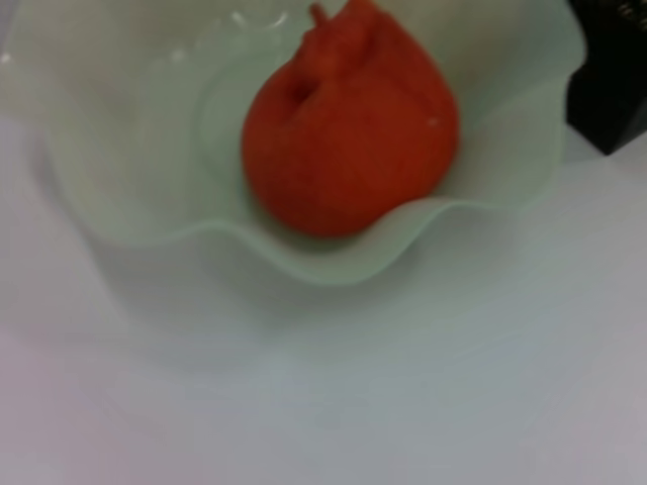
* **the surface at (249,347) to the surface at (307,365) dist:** 1.0 inches
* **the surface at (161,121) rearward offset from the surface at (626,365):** 1.5 inches
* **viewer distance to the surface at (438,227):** 10.9 inches
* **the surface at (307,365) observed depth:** 9.9 inches
